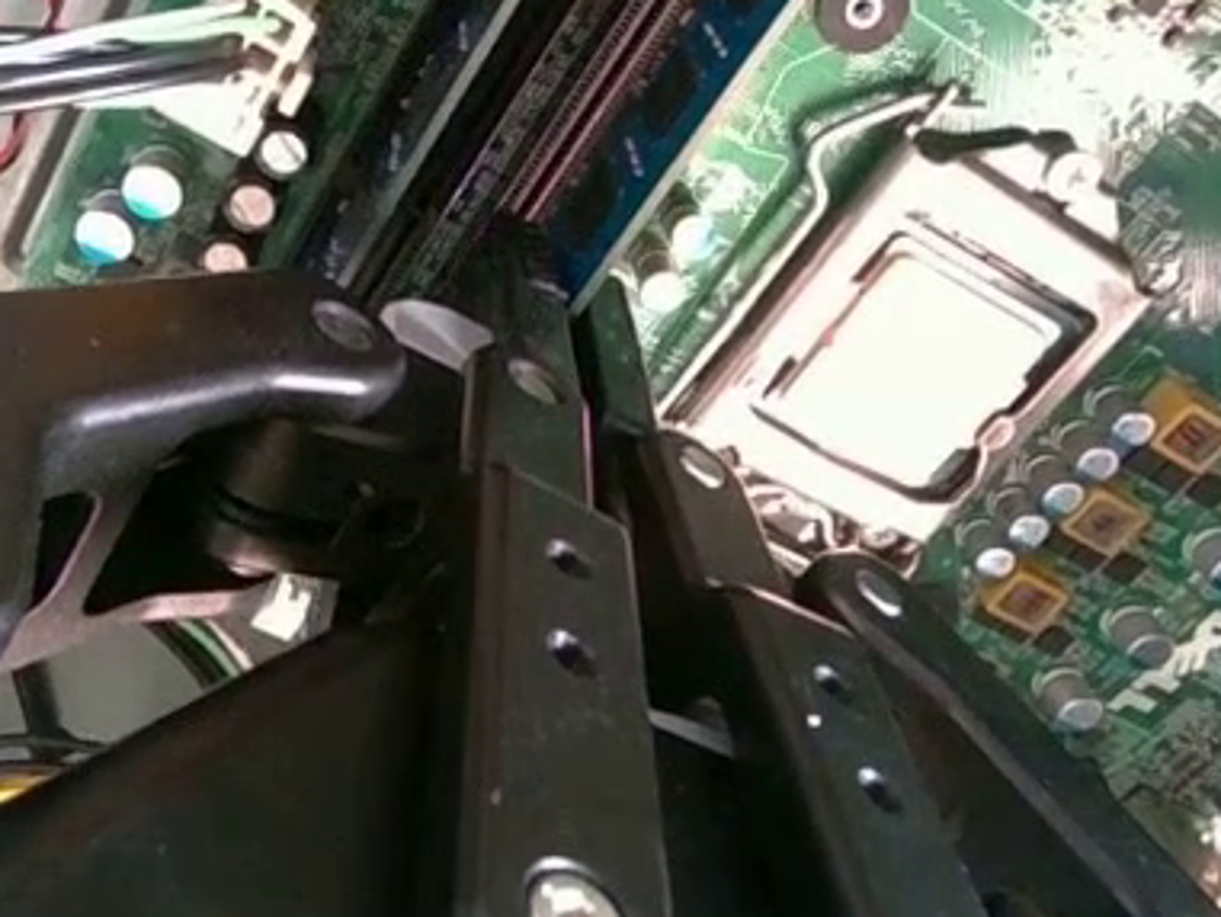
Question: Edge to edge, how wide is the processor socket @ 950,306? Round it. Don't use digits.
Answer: Six centimetres

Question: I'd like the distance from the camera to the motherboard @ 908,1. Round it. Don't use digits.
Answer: Sixteen centimetres

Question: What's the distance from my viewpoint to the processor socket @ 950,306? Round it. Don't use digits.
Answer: Eighteen centimetres

